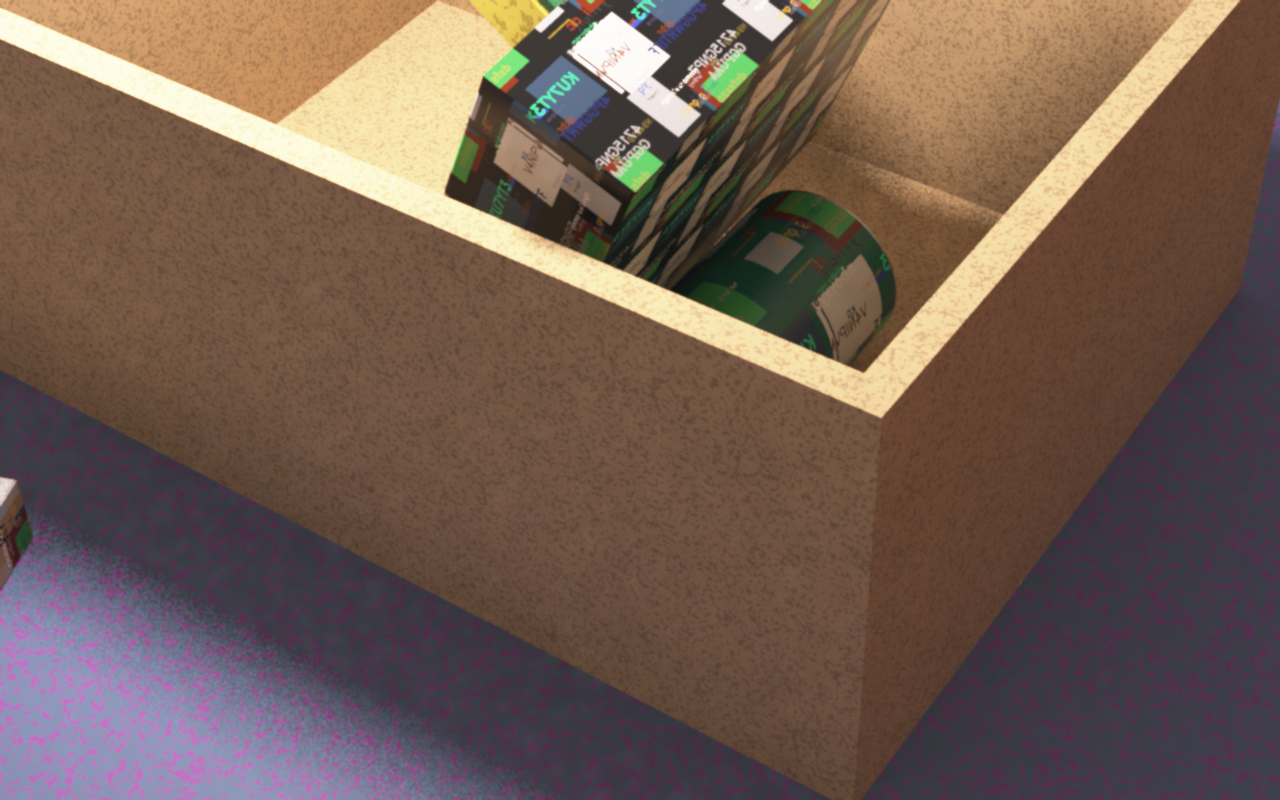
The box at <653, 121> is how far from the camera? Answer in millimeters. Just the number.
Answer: 655
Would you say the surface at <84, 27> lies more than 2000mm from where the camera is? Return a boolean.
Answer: False
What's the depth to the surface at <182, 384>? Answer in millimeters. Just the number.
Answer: 799
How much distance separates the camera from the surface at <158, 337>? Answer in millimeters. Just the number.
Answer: 790
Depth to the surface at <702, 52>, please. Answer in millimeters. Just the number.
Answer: 673
